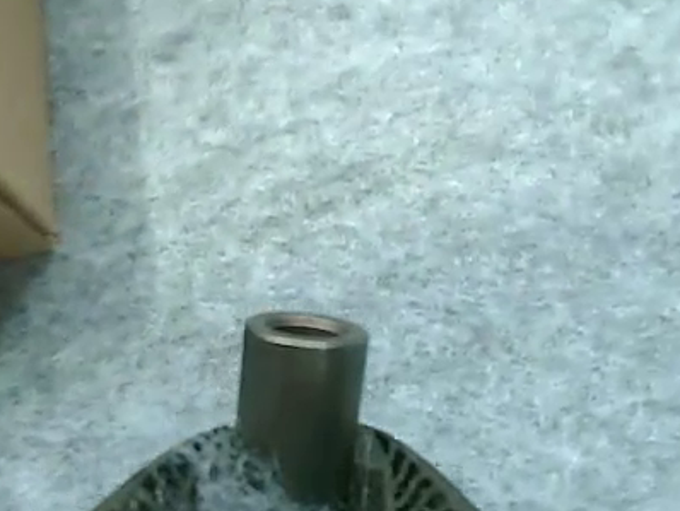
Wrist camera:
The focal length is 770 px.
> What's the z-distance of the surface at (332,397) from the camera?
Approximately 10.4 centimeters.
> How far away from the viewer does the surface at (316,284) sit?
Approximately 17.2 centimeters.
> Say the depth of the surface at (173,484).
Approximately 10.6 centimeters.
